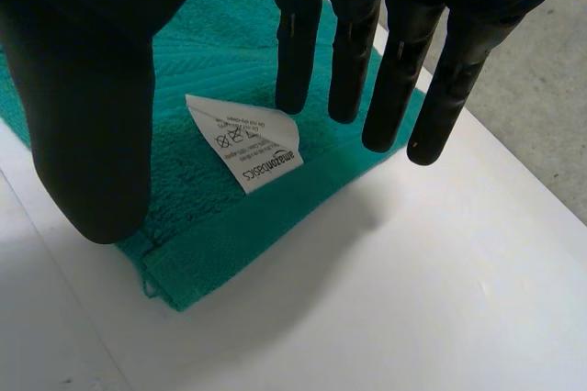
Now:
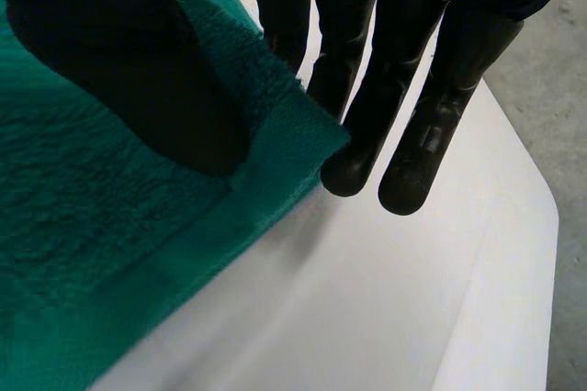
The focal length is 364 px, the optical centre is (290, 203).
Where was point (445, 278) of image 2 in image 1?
out of view
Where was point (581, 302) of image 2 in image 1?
out of view
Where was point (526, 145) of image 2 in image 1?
out of view
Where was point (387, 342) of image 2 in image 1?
out of view
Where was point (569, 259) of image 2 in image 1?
out of view
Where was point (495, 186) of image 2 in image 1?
out of view
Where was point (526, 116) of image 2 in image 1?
out of view
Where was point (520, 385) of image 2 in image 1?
out of view
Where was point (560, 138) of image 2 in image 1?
out of view
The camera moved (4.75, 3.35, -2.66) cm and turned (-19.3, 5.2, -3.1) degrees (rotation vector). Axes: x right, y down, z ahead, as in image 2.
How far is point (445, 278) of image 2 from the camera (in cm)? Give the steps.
In image 1: out of view, so can't triangulate
Depth ≈ 26.0 cm
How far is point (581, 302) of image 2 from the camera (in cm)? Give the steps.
In image 1: out of view, so can't triangulate
Depth ≈ 58.5 cm
